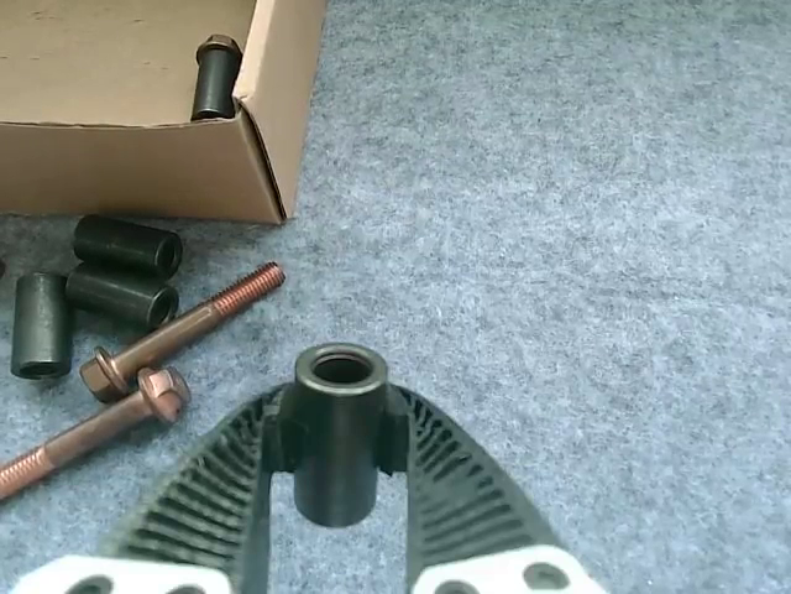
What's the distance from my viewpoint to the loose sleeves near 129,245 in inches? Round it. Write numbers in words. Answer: eight inches
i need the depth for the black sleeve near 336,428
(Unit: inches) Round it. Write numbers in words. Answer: four inches
